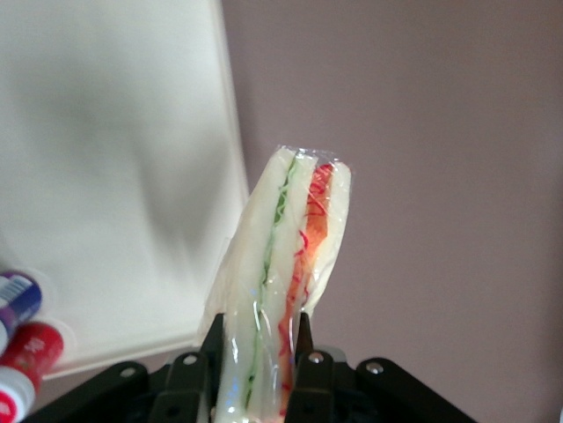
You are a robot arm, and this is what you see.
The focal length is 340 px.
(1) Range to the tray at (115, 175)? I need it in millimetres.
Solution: 313 millimetres.
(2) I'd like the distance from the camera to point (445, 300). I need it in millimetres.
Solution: 436 millimetres.
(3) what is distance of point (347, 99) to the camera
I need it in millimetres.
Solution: 347 millimetres.
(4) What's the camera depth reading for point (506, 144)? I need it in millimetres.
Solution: 402 millimetres.
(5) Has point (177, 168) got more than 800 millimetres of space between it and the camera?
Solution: No.
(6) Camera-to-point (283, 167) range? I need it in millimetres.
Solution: 190 millimetres.
